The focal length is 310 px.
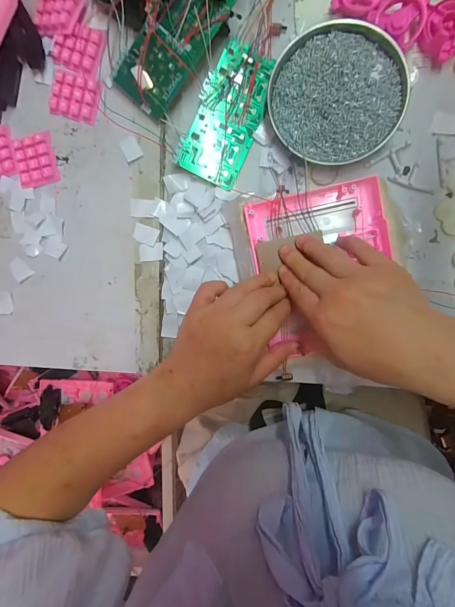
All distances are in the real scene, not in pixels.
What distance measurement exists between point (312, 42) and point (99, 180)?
0.899ft

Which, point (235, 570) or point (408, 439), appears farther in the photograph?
point (408, 439)

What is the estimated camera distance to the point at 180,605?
18.6cm

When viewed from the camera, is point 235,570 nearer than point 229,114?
Yes

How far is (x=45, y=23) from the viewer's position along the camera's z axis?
1.143 ft

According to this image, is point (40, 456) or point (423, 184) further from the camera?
point (423, 184)

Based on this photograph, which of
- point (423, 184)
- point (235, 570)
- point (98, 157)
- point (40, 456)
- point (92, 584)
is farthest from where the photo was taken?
point (98, 157)

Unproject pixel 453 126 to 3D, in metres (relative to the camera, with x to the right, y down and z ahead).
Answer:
(0.238, -0.186, 0.323)

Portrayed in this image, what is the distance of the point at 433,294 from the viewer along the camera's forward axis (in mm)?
339

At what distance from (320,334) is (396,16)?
13.00 inches

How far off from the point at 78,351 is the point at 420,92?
0.488 meters

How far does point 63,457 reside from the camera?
0.271 m

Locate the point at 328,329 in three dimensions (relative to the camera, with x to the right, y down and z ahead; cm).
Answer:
(8.0, 2.1, 24.3)

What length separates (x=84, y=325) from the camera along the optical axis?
381mm

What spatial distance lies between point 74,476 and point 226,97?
0.404m

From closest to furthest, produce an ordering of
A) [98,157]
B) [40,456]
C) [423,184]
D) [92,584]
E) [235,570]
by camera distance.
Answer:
[235,570], [92,584], [40,456], [423,184], [98,157]

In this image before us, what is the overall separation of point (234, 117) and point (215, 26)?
0.265ft

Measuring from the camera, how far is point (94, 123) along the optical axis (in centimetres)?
36.1

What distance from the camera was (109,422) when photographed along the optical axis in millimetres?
279

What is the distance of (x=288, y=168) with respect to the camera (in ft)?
1.137

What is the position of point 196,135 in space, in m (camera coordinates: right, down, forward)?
(-0.035, -0.186, 0.339)

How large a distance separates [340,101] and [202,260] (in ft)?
0.730

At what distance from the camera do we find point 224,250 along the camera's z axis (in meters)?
0.359
